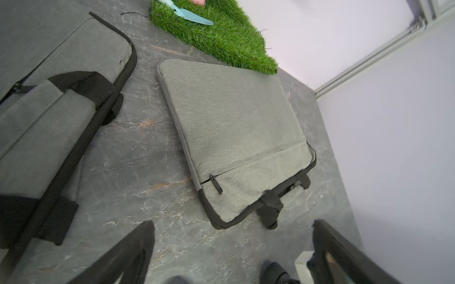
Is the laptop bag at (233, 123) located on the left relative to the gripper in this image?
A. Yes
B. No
B. No

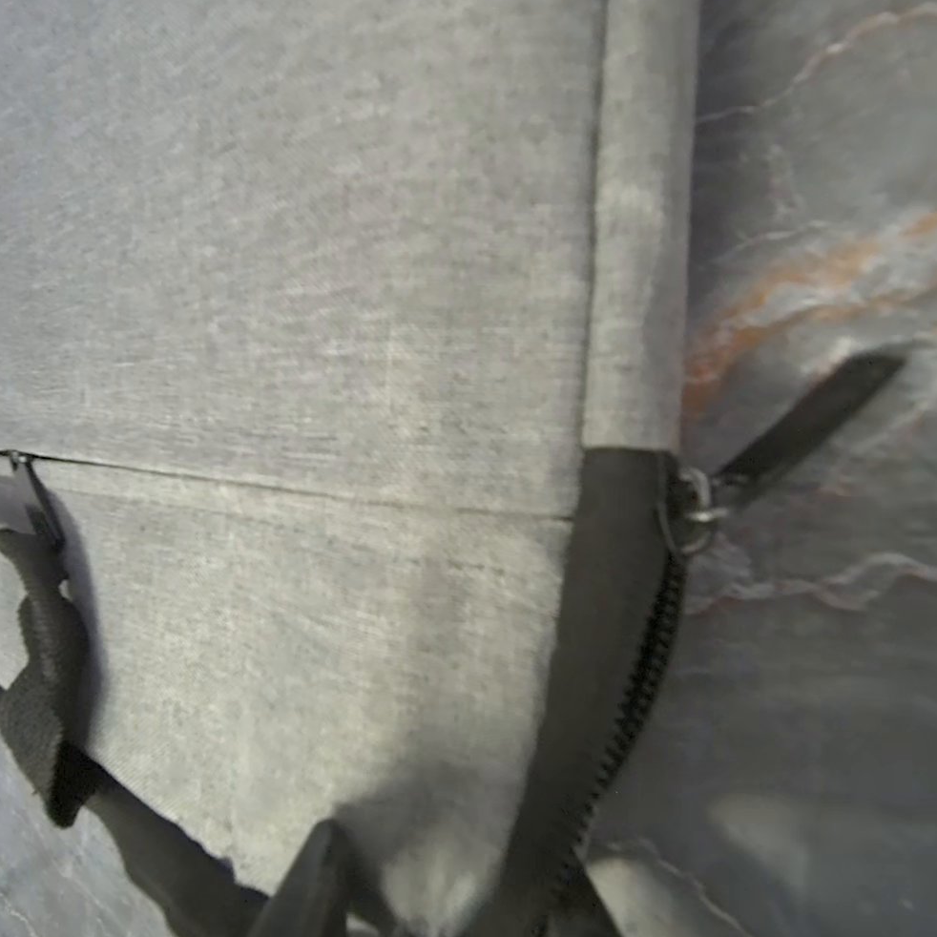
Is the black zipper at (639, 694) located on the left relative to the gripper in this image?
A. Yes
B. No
B. No

